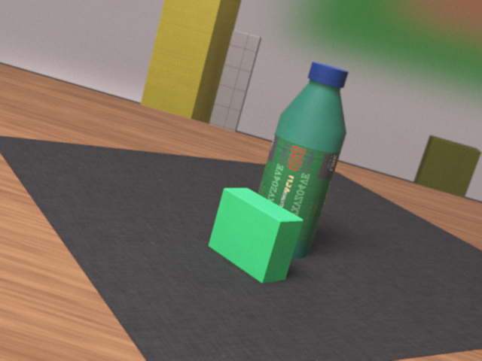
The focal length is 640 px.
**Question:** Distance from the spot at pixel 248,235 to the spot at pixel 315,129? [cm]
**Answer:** 9.8

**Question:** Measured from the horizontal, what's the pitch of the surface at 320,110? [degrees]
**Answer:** 64

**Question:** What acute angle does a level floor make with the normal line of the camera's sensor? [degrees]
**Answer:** 15

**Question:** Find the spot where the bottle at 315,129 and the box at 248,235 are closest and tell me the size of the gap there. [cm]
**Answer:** 2.2

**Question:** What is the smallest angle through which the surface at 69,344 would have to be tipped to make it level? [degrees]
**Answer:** 0

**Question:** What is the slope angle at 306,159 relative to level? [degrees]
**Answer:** 90

